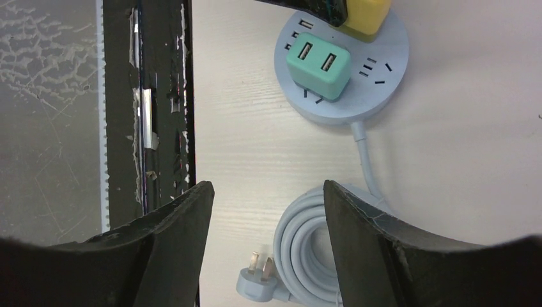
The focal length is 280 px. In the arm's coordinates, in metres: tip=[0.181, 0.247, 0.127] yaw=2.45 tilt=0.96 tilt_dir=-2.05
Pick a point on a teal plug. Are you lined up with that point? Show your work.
Teal plug: pixel (319, 61)
Spot straight below the gripper: (304, 176)
Gap right in the picture ≈ 0.024 m
Gap up in the picture ≈ 0.081 m
Picture right, in the arm's axes = (cos(yaw), sin(yaw)) = (cos(2.45), sin(2.45)) = (-0.770, 0.638)
Picture up, in the arm's axes = (-sin(yaw), cos(yaw)) = (-0.638, -0.770)
Move = gap right × picture right + gap up × picture up = 0.024 × (-0.770, 0.638) + 0.081 × (-0.638, -0.770) = (-0.070, -0.047) m
Target = tip + move = (0.181, 0.247) + (-0.070, -0.047) = (0.111, 0.200) m
Distance to move = √((-0.070)² + (-0.047)²) = 0.084 m
Lined up (within 0.02 m)? 0.084 ≥ 0.02, so no
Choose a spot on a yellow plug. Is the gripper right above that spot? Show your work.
Yellow plug: pixel (363, 25)
Spot straight below the gripper: (304, 176)
Gap right in the picture ≈ 0.053 m
Gap up in the picture ≈ 0.111 m
Picture right, in the arm's axes = (cos(yaw), sin(yaw)) = (cos(2.45), sin(2.45)) = (-0.770, 0.638)
Picture up, in the arm's axes = (-sin(yaw), cos(yaw)) = (-0.638, -0.770)
Move = gap right × picture right + gap up × picture up = 0.053 × (-0.770, 0.638) + 0.111 × (-0.638, -0.770) = (-0.112, -0.052) m
Target = tip + move = (0.181, 0.247) + (-0.112, -0.052) = (0.069, 0.195) m
Distance to move = √((-0.112)² + (-0.052)²) = 0.123 m
Lined up (within 0.02 m)? 0.123 ≥ 0.02, so no
